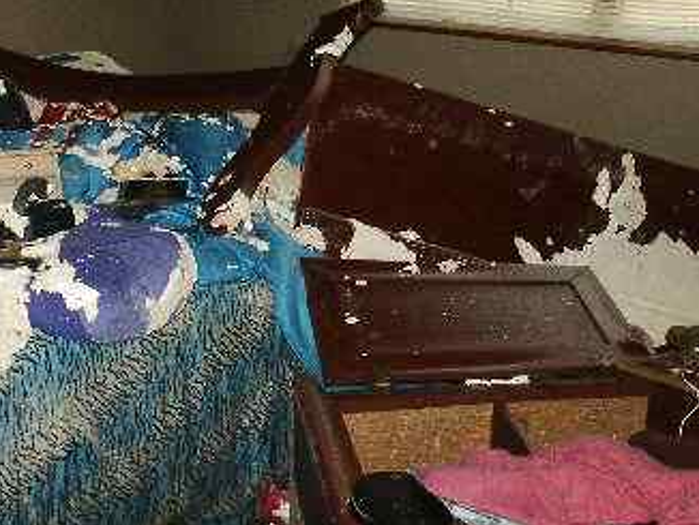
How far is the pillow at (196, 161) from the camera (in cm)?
296.1
